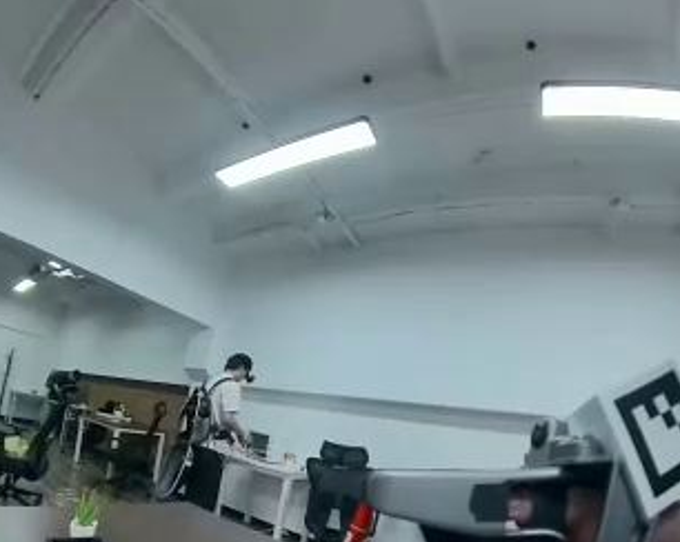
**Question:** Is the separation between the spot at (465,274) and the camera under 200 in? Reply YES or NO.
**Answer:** YES

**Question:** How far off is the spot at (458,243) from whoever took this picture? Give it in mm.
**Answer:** 3317

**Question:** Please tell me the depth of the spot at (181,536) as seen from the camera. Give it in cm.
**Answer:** 64.0

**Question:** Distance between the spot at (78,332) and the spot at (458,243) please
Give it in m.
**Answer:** 5.942

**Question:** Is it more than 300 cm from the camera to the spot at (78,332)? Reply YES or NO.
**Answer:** YES

